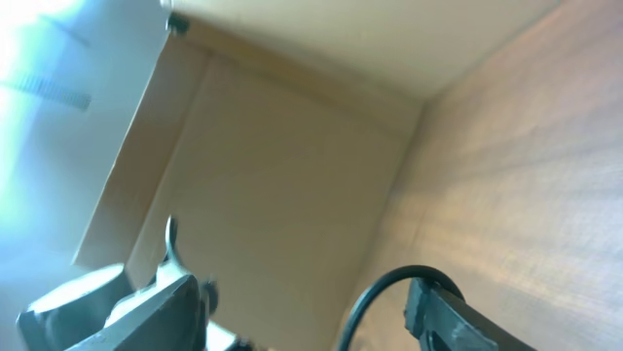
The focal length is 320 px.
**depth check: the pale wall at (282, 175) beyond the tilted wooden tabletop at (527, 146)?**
Yes.

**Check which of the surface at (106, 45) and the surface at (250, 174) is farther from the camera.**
The surface at (106, 45).

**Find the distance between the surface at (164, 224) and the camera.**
86.5cm.

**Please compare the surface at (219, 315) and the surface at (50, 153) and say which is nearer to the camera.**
The surface at (219, 315).

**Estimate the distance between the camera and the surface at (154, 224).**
86.7cm.

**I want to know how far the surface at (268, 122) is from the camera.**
86.8cm.

